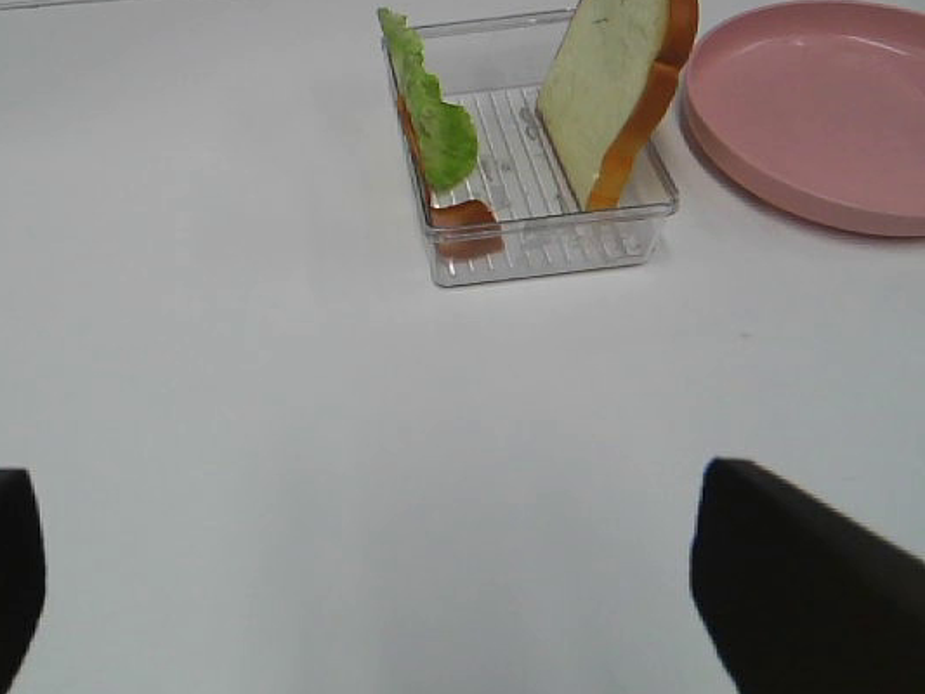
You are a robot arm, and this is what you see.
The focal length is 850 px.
Q1. What is the separation between the fingertips and the lettuce? Reply in plain English.
A1. Distance is 40.3 cm.

